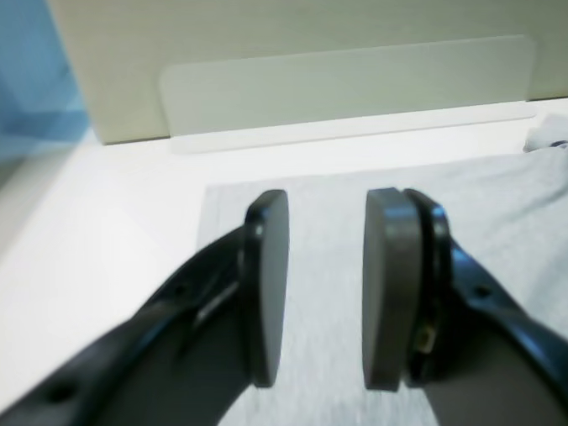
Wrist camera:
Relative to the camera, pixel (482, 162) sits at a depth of 56.3 cm.
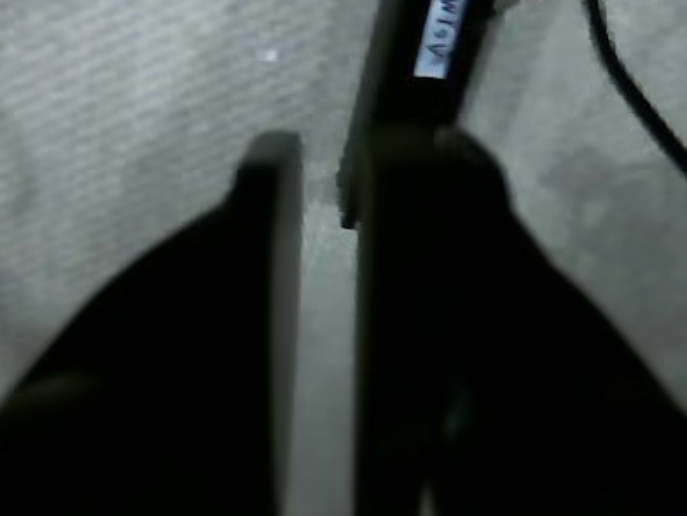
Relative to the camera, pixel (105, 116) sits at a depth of 63.3 cm.
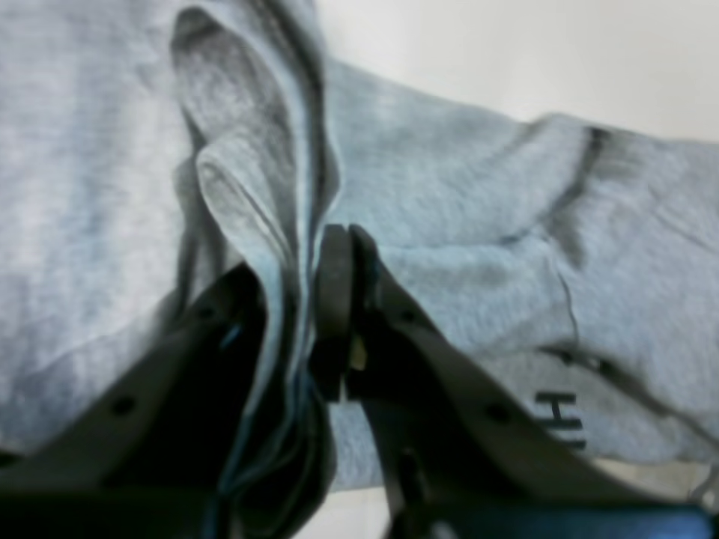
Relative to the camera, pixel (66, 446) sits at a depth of 5.0 cm.
